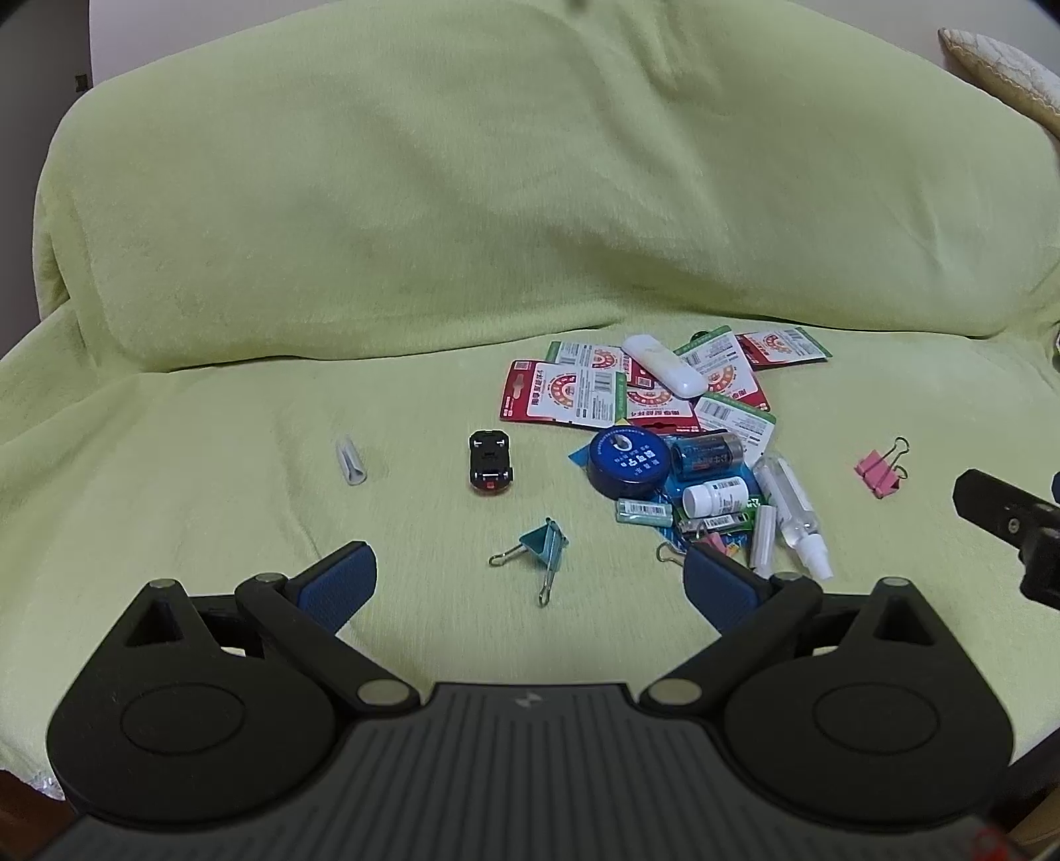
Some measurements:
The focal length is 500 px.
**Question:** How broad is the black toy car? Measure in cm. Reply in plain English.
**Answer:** Approximately 3.1 centimeters.

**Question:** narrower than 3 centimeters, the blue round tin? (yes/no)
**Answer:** no

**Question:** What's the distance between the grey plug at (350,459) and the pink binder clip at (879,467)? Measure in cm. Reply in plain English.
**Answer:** Close to 44.4 centimeters.

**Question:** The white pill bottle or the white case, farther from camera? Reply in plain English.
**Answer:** The white case, I'd say.

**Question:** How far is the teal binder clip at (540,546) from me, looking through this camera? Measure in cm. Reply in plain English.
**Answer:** About 29.5 centimeters from the camera.

